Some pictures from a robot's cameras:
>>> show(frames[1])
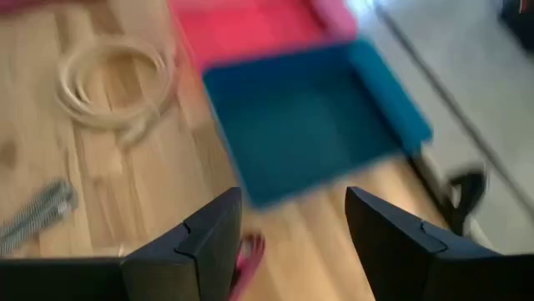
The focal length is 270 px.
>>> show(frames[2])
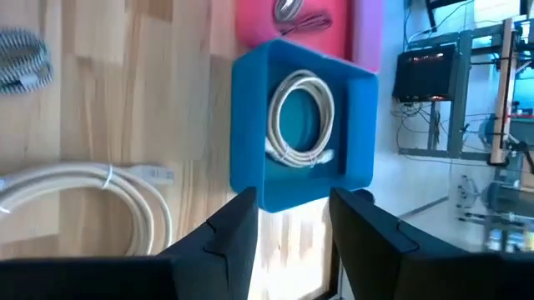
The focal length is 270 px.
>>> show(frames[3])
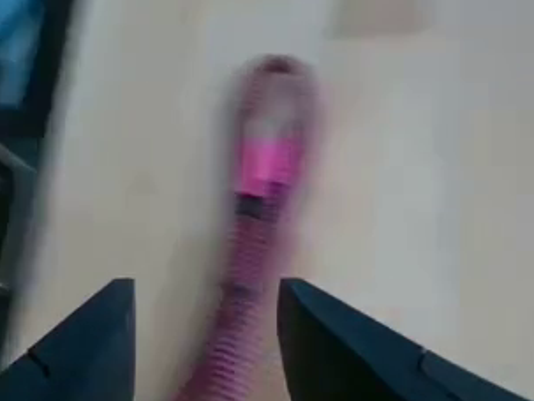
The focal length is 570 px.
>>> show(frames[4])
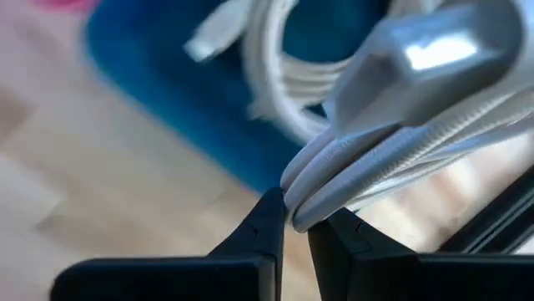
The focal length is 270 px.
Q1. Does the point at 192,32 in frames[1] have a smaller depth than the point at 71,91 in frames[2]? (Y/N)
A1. N.

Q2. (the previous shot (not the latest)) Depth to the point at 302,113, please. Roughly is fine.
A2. Approximately 19 centimetres.

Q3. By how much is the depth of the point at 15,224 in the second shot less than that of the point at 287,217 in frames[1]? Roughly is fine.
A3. 13 centimetres.

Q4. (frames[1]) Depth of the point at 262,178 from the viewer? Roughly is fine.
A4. Approximately 34 centimetres.

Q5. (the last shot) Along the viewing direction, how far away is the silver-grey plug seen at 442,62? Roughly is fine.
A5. Approximately 5 centimetres.

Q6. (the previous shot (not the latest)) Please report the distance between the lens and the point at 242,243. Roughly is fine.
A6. Approximately 17 centimetres.

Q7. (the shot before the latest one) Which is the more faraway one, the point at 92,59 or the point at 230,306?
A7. The point at 92,59.

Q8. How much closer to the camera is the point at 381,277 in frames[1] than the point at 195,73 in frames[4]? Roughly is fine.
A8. 12 centimetres.

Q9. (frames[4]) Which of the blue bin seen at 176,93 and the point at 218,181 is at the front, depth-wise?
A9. The blue bin seen at 176,93.

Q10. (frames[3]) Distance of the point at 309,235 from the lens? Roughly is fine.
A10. Approximately 18 centimetres.

